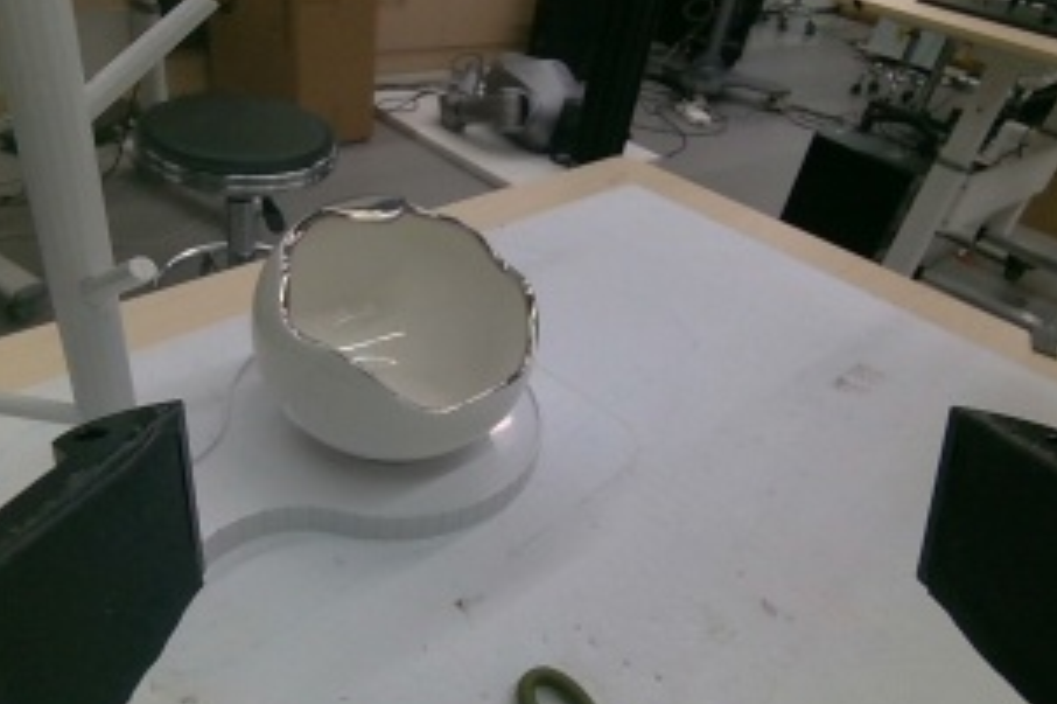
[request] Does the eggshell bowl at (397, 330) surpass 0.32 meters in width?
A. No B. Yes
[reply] A. No
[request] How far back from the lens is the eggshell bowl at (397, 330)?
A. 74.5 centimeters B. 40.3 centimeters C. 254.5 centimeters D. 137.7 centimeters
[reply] B. 40.3 centimeters
